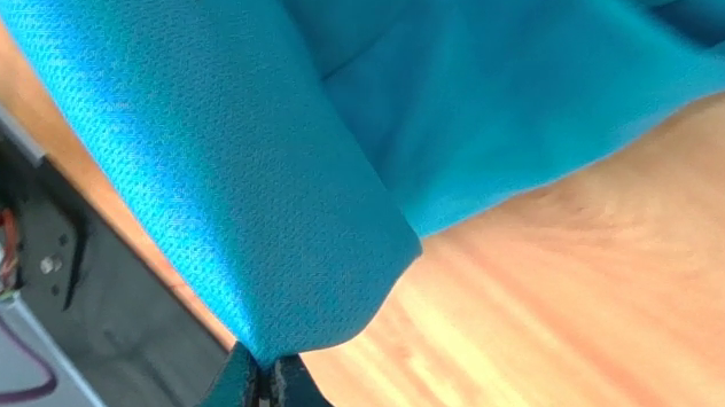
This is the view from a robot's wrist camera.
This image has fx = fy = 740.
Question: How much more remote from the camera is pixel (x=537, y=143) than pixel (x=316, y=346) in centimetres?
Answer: 7.1

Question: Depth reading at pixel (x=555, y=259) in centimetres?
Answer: 22.9

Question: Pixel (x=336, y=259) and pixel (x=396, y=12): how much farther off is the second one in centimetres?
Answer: 7.8

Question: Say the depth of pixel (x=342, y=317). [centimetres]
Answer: 13.7

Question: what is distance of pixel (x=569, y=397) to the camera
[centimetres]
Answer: 23.8

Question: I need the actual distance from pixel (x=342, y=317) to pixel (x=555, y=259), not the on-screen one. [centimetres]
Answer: 11.0

